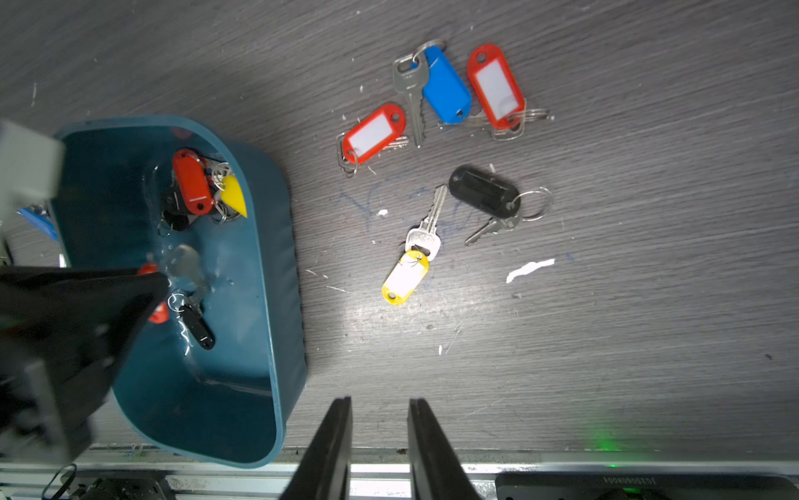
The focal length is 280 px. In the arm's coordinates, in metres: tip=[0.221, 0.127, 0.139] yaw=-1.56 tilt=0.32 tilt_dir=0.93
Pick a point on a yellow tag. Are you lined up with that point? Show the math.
Yellow tag: pixel (412, 268)
Going straight down, the gripper lands at: (432, 274)
Gap right in the picture ≈ -0.016 m
Gap up in the picture ≈ 0.005 m
Picture right, in the arm's axes = (cos(yaw), sin(yaw)) = (cos(-1.56), sin(-1.56)) = (0.011, -1.000)
Picture up, in the arm's axes = (-sin(yaw), cos(yaw)) = (1.000, 0.011)
Move = gap right × picture right + gap up × picture up = -0.016 × (0.011, -1.000) + 0.005 × (1.000, 0.011) = (0.005, 0.016) m
New position = tip + move = (0.221, 0.127) + (0.005, 0.016) = (0.226, 0.143) m
Distance to move = √(0.005² + 0.016²) = 0.017 m
Lined up (within 0.02 m)? 0.017 < 0.02, so yes
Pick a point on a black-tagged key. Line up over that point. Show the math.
Black-tagged key: pixel (475, 186)
Going straight down, the gripper lands at: (432, 274)
Gap right in the picture ≈ 0.026 m
Gap up in the picture ≈ 0.064 m
Picture right, in the arm's axes = (cos(yaw), sin(yaw)) = (cos(-1.56), sin(-1.56)) = (0.011, -1.000)
Picture up, in the arm's axes = (-sin(yaw), cos(yaw)) = (1.000, 0.011)
Move = gap right × picture right + gap up × picture up = 0.026 × (0.011, -1.000) + 0.064 × (1.000, 0.011) = (0.064, -0.025) m
New position = tip + move = (0.221, 0.127) + (0.064, -0.025) = (0.285, 0.102) m
Distance to move = √(0.064² + (-0.025)²) = 0.069 m
Lined up before moving (within 0.02 m)? 0.069 ≥ 0.02, so no
